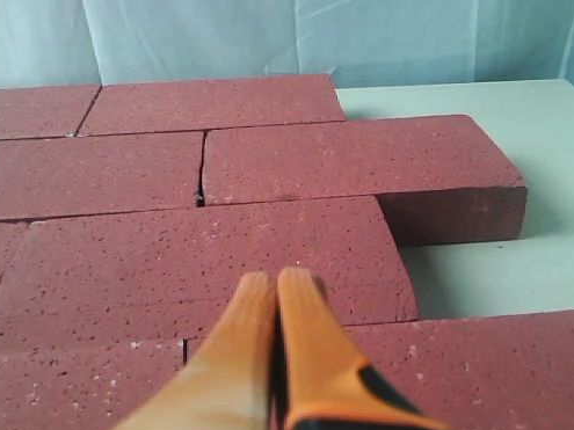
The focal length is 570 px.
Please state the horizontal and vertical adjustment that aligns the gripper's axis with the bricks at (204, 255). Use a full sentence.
To line the gripper up with the bricks at (204, 255) in its own frame, it should move 4.5 cm to the left and 10.5 cm down.
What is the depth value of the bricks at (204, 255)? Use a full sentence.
The depth at the bricks at (204, 255) is 35.1 cm.
